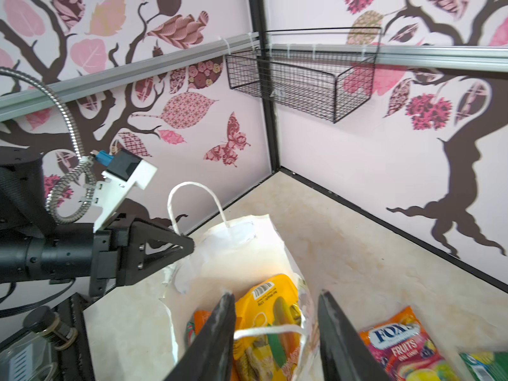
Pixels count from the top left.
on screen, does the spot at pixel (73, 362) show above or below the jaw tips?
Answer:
below
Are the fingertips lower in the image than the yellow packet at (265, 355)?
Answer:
no
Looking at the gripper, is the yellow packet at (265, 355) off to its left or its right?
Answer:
left
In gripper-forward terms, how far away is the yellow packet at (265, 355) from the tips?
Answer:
12 cm
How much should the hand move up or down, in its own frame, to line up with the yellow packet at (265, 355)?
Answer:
29 cm down
